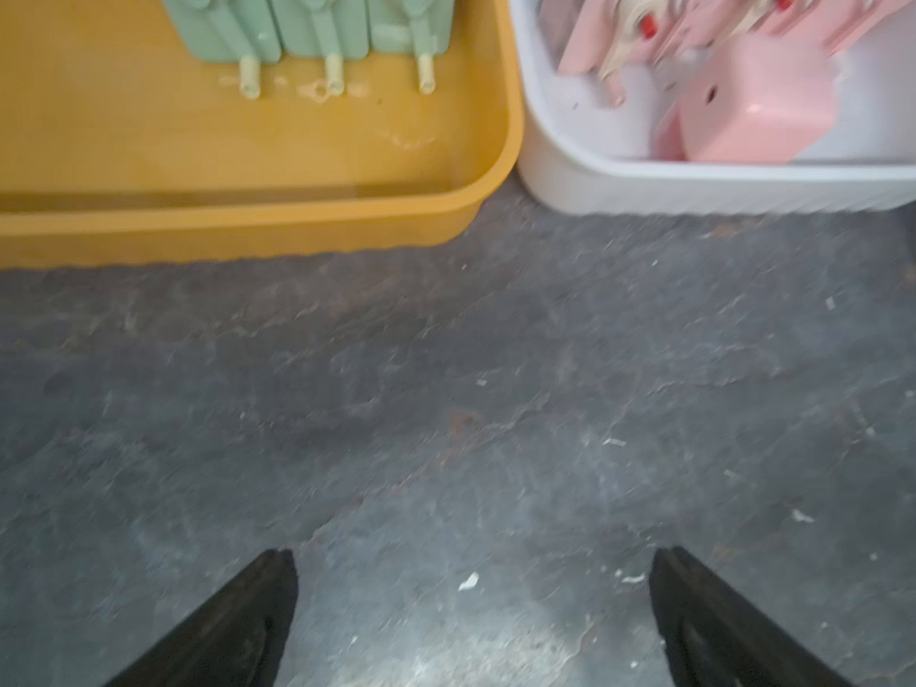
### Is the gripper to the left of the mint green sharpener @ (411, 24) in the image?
no

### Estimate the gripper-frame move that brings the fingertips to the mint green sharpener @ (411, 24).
left 3.5cm / up 14.7cm / forward 23.1cm

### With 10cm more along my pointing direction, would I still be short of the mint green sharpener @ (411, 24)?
yes

